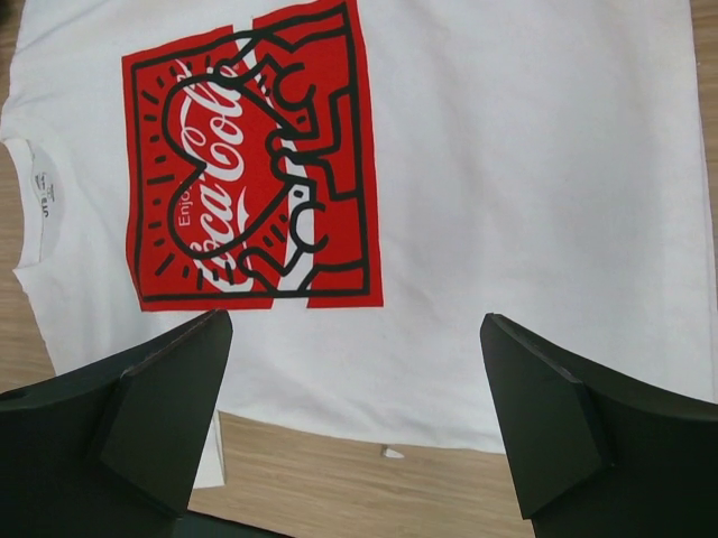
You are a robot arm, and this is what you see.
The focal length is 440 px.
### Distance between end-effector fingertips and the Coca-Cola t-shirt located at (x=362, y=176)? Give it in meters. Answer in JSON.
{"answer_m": 0.223}

